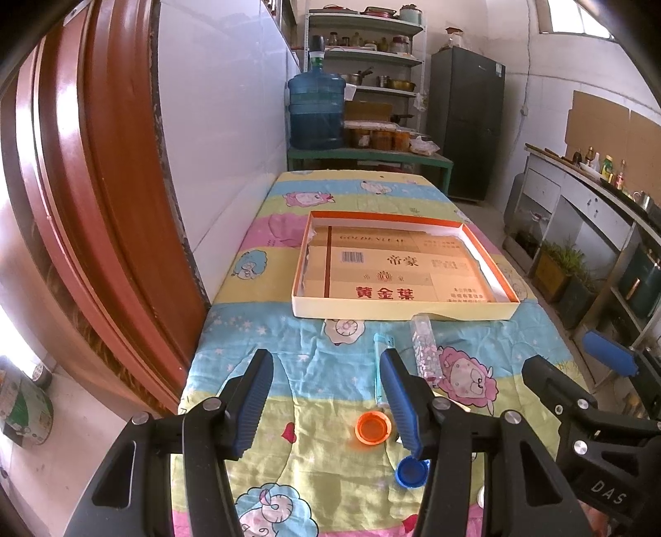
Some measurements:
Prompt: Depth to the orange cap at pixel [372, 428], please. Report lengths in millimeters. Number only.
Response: 196

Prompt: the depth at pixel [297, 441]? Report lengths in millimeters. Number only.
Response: 187

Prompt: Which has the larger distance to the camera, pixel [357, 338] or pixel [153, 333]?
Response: pixel [357, 338]

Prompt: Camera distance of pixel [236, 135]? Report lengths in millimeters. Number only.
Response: 377

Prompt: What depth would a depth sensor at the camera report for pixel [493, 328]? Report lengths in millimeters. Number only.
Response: 279

